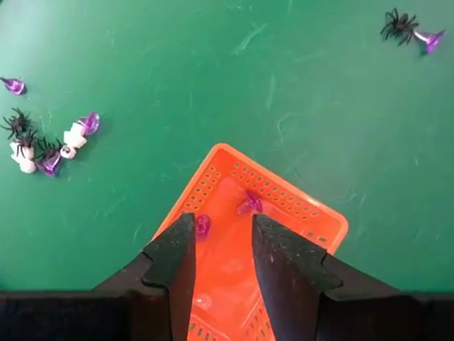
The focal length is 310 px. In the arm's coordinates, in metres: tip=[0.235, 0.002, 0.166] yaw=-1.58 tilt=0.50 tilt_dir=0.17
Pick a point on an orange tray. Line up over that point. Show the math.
Orange tray: pixel (228, 317)
Where the gripper would land: (227, 221)
Gap right in the picture ≈ -0.001 m
Gap up in the picture ≈ -0.084 m
Picture right, in the arm's axes = (cos(yaw), sin(yaw)) = (cos(-1.58), sin(-1.58)) = (-0.009, -1.000)
Picture up, in the arm's axes = (-sin(yaw), cos(yaw)) = (1.000, -0.009)
Move = gap right * picture right + gap up * picture up = -0.001 * (-0.009, -1.000) + (-0.084) * (1.000, -0.009) = (-0.084, 0.002) m
Target = tip + move = (0.235, 0.002) + (-0.084, 0.002) = (0.151, 0.004) m
Distance to move = sqrt((-0.084)^2 + 0.002^2) = 0.084 m
Already lined up (within 0.02 m)? 0.084 >= 0.02, so no
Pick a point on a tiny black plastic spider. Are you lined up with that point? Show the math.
Tiny black plastic spider: pixel (400, 25)
Where the gripper would land: (227, 221)
Gap right in the picture ≈ 0.162 m
Gap up in the picture ≈ 0.179 m
Picture right, in the arm's axes = (cos(yaw), sin(yaw)) = (cos(-1.58), sin(-1.58)) = (-0.009, -1.000)
Picture up, in the arm's axes = (-sin(yaw), cos(yaw)) = (1.000, -0.009)
Move = gap right * picture right + gap up * picture up = 0.162 * (-0.009, -1.000) + 0.179 * (1.000, -0.009) = (0.178, -0.164) m
Target = tip + move = (0.235, 0.002) + (0.178, -0.164) = (0.413, -0.162) m
Distance to move = sqrt(0.178^2 + (-0.164)^2) = 0.242 m
Lined up (within 0.02 m)? 0.242 >= 0.02, so no
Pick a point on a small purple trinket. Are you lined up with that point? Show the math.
Small purple trinket: pixel (14, 84)
Where the gripper would land: (227, 221)
Gap right in the picture ≈ -0.222 m
Gap up in the picture ≈ 0.144 m
Picture right, in the arm's axes = (cos(yaw), sin(yaw)) = (cos(-1.58), sin(-1.58)) = (-0.009, -1.000)
Picture up, in the arm's axes = (-sin(yaw), cos(yaw)) = (1.000, -0.009)
Move = gap right * picture right + gap up * picture up = -0.222 * (-0.009, -1.000) + 0.144 * (1.000, -0.009) = (0.146, 0.221) m
Target = tip + move = (0.235, 0.002) + (0.146, 0.221) = (0.381, 0.223) m
Distance to move = sqrt(0.146^2 + 0.221^2) = 0.265 m
Lined up (within 0.02 m)? 0.265 >= 0.02, so no
